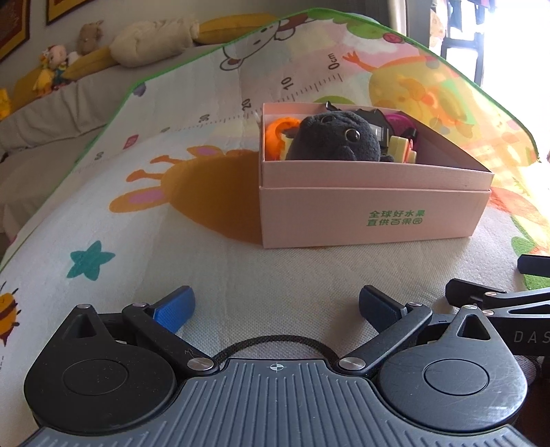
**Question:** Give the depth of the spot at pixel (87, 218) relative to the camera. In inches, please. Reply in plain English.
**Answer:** The camera depth at the spot at pixel (87, 218) is 8.4in.

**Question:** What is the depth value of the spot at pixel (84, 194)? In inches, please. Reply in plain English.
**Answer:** The camera depth at the spot at pixel (84, 194) is 10.1in.

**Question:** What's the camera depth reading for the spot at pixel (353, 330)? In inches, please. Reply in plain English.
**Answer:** The spot at pixel (353, 330) sits 5.4in from the camera.

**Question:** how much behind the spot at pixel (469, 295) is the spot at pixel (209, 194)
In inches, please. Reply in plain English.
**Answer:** The additional distance from the camera to the spot at pixel (209, 194), beyond the spot at pixel (469, 295), is 5.4in.

